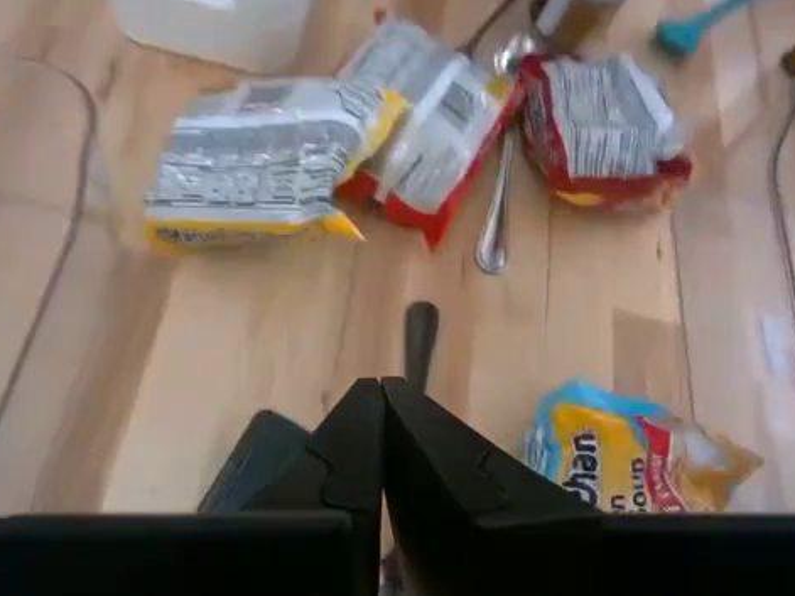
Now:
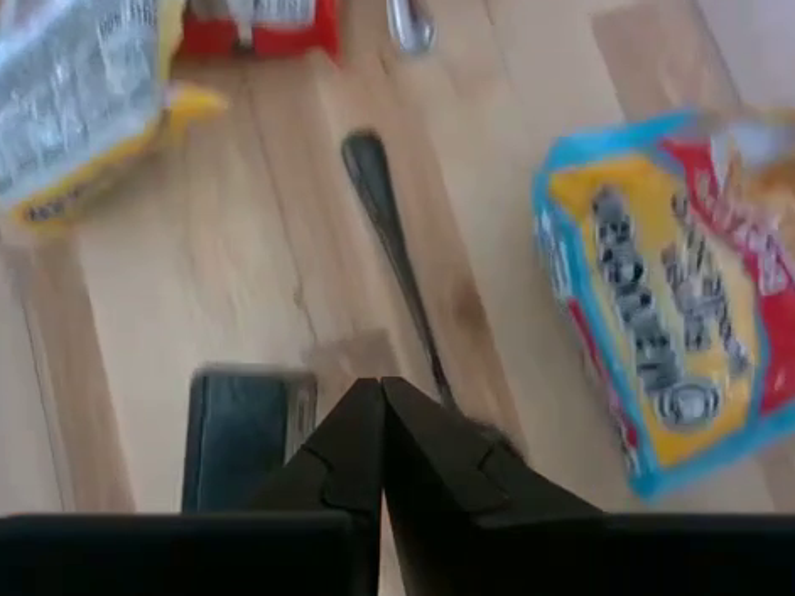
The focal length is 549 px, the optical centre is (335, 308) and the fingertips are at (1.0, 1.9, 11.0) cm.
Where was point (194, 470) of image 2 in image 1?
[223, 486]
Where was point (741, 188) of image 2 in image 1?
[680, 479]
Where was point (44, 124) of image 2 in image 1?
[221, 181]
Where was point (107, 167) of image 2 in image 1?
[249, 232]
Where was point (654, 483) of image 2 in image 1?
out of view
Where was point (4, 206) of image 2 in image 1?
[150, 216]
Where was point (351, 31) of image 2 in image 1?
[451, 232]
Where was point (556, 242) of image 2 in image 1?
[541, 452]
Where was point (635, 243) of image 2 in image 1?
[596, 480]
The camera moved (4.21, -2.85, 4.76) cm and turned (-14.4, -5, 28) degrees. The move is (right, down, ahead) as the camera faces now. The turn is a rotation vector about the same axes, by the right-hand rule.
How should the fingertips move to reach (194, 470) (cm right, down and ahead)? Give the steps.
Match in image 1: (223, 486)
Lens distortion: small
Without the rotation = (223, 486) rotated by (14.4, 5, -28) degrees = (334, 365)
Shift in x = 334 - 194 = 140 px
Pixels from centre = 334 - 335 = -1 px
Depth = (focal length * move right - pixels from centre * move ahead) / shift = (549 * 4.21 - (-1) * 4.76) / 140 = (2311.29 - (-4.76)) / 140 = 2316.05 / 140 = 16.5 cm
Right of the camera = (x - centre x) * depth / focal length = (194 - 335) * 16.5 / 549 = -4.2 cm
Down from the camera = (y - centre y) * depth / focal length = (470 - 308) * 16.5 / 549 = 4.9 cm
Offset = (right, down, depth) - fingertips = (-4.2, 4.9, 16.5) - (1.0, 1.9, 11.0) = (-5.2, 3.0, 5.5) cm
Between the fingers? no
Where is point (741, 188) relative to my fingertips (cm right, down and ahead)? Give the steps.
Match in image 1: (680, 479)
Lens distortion: small
Without the rotation = (680, 479) rotated by (14.4, 5, -28) degrees = (756, 146)
Shift in y = 146 - 188 = -42 px
Pixels from centre = 146 - 308 = -162 px
Depth = (focal length * move down - pixels from centre * move ahead) / shift = (549 * (-2.85) - (-162) * 4.76) / (-42) = (-1564.65 - (-771.12)) / (-42) = -793.53 / (-42) = 18.9 cm
Right of the camera ≈ 14.2 cm
Down from the camera ≈ -4.2 cm
Offset = (right, down, depth) - fingertips = (14.2, -4.2, 18.9) - (1.0, 1.9, 11.0) = (13.2, -6.1, 7.9) cm
Between the fingers? no
